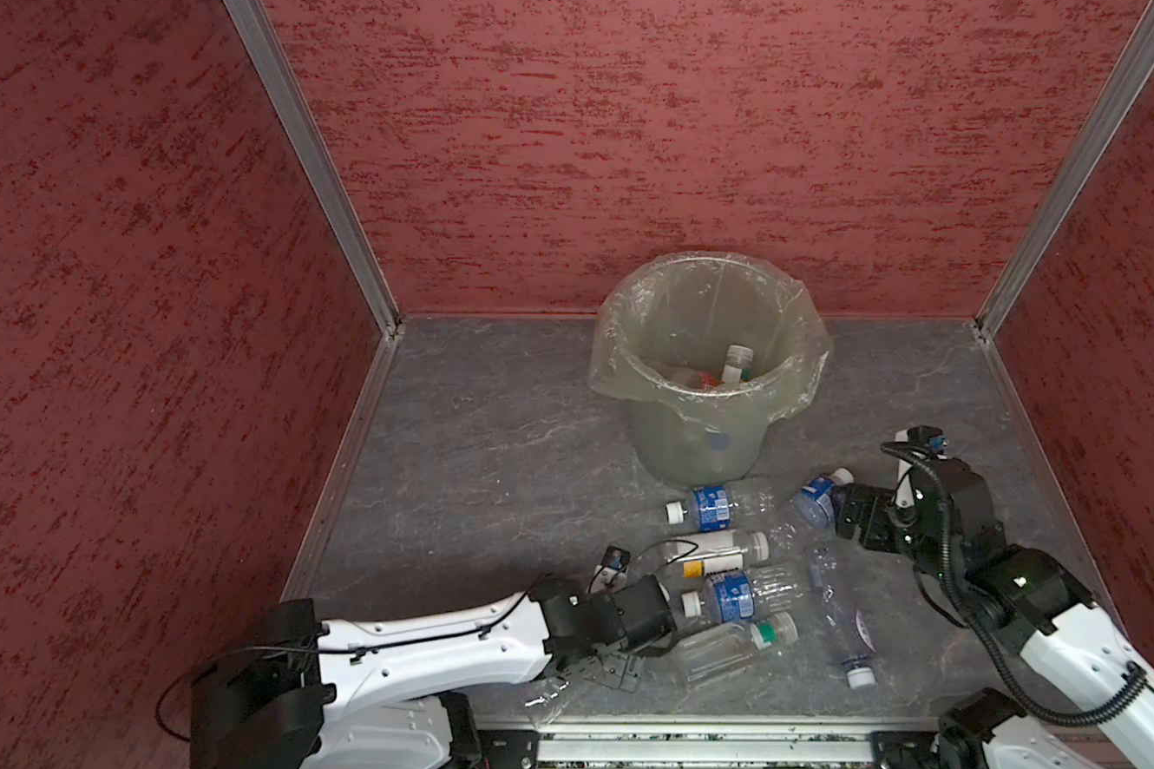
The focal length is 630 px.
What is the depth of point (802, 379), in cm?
81.7
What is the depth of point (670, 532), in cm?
95.8
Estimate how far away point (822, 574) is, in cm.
91.4
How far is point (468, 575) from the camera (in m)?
0.918
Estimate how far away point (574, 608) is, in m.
0.578
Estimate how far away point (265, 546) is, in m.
0.906
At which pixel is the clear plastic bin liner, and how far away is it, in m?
(717, 343), 1.010 m
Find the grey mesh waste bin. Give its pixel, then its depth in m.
(705, 352), 1.021 m
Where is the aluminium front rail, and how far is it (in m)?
(582, 762), 0.777 m
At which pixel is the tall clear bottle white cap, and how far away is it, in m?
(849, 608), 0.885 m
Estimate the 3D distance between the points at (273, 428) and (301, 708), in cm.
62.6
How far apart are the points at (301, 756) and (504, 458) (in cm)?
61.9
